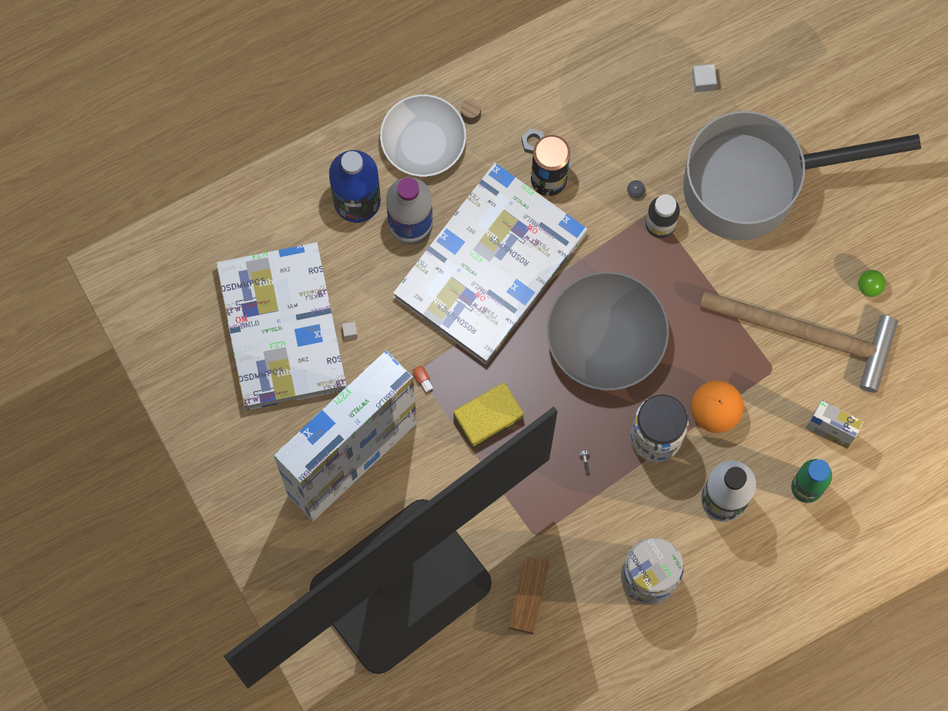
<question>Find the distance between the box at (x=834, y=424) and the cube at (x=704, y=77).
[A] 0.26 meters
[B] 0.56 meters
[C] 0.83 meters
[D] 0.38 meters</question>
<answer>B</answer>
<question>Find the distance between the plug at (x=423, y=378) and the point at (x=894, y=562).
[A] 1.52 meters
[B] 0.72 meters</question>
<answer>B</answer>
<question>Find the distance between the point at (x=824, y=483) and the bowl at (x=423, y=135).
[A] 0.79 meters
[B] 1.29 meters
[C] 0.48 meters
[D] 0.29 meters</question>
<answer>A</answer>
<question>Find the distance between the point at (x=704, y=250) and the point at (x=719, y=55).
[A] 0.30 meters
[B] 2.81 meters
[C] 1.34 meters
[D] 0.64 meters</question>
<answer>A</answer>
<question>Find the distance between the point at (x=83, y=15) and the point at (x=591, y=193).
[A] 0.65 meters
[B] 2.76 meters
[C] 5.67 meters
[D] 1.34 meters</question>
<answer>D</answer>
